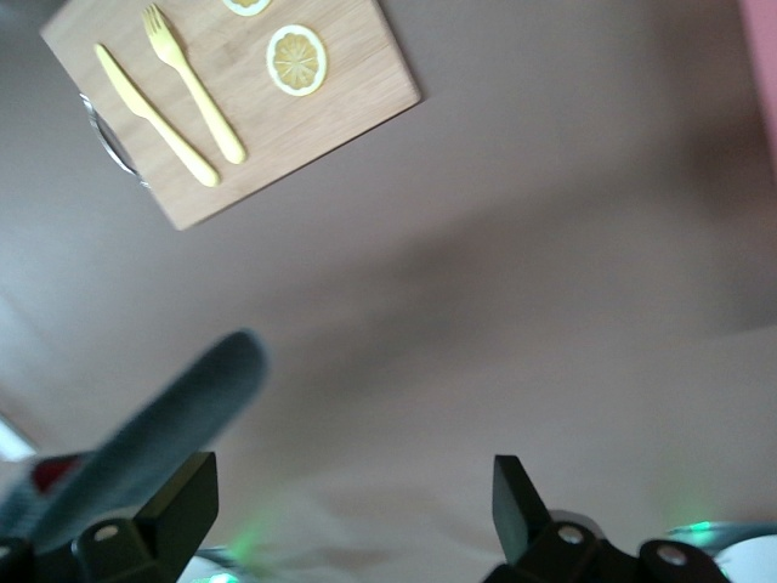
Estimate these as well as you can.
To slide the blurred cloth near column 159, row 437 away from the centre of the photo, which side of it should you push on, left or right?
Right
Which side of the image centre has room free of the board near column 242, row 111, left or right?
Right
